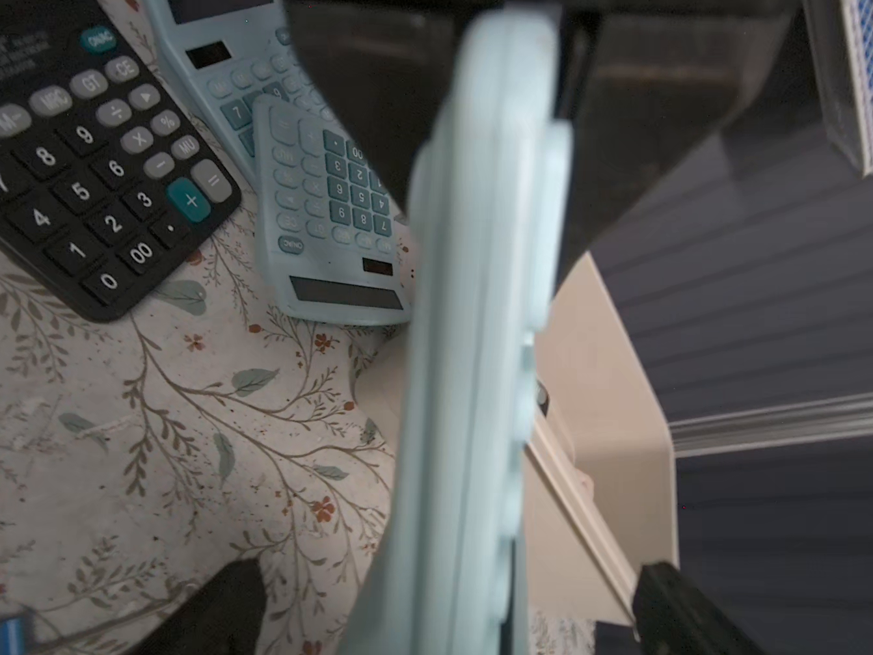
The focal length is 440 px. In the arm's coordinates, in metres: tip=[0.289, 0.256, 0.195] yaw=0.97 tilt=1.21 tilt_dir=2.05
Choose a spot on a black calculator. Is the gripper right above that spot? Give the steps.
Black calculator: pixel (43, 147)
Spot straight below the gripper: (132, 585)
Offset right in the image ≈ -0.096 m
Offset up in the image ≈ 0.157 m
Image right, in the arm's axes = (cos(yaw), sin(yaw)) = (cos(0.97), sin(0.97)) = (0.565, 0.825)
Image up, in the arm's axes = (-sin(yaw), cos(yaw)) = (-0.825, 0.565)
Move = offset right · image right + offset up · image up = -0.096 · (0.565, 0.825) + 0.157 · (-0.825, 0.565) = (-0.184, 0.010) m
Target = tip + move = (0.289, 0.256) + (-0.184, 0.010) = (0.105, 0.266) m
Distance to move = √((-0.184)² + 0.010²) = 0.184 m
Lined up (within 0.02 m)? 0.184 ≥ 0.02, so no
